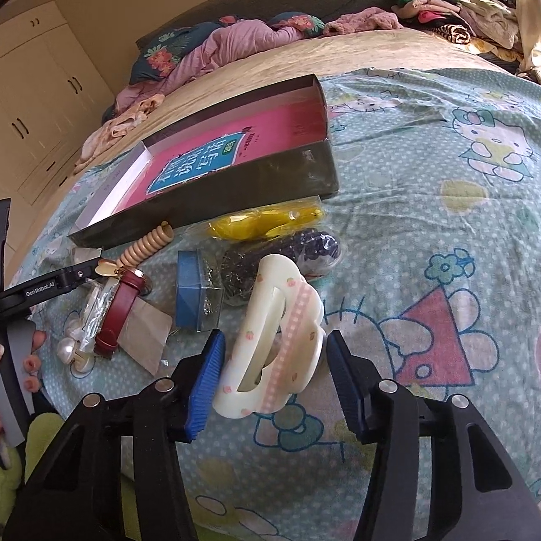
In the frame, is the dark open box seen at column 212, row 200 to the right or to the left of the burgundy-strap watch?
Right.
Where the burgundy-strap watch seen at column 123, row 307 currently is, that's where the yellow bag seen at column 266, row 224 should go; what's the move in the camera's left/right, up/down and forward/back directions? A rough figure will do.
Left: 4in; down: 2in; forward: 1in.
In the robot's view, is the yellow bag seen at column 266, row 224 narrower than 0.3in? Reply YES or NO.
NO.
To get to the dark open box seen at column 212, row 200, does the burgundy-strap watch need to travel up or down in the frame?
Up.
